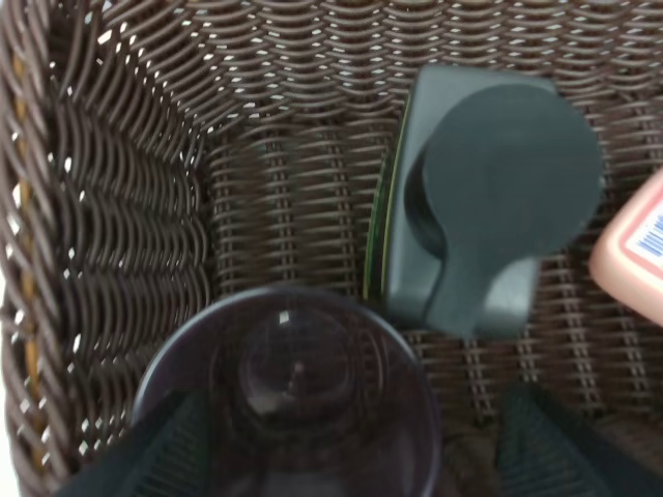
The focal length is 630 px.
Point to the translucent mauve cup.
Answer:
(285, 392)

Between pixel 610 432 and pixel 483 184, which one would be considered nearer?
pixel 483 184

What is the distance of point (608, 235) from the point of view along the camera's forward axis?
20.8 centimetres

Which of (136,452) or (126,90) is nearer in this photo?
(136,452)

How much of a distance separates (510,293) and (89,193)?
11.8cm

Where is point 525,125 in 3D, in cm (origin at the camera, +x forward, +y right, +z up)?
(11.0, 3.3, 2.2)

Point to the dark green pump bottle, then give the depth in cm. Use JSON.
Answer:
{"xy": [486, 206], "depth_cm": 10.9}

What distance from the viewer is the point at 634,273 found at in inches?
7.90

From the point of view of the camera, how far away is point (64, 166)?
170 millimetres

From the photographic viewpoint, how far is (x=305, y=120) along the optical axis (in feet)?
0.824

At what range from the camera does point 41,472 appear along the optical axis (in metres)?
0.149

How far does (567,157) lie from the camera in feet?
0.355

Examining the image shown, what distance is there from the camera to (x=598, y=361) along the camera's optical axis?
0.237m

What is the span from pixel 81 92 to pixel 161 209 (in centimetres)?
5.1

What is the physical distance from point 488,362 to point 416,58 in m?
0.115

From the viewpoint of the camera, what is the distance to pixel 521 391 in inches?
4.40

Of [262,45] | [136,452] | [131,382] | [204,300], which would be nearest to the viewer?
[136,452]

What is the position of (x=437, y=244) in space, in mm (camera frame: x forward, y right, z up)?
(119, 19, 1)

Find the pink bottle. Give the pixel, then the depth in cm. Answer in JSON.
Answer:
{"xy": [637, 249], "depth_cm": 20.2}

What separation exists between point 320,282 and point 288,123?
0.065 metres
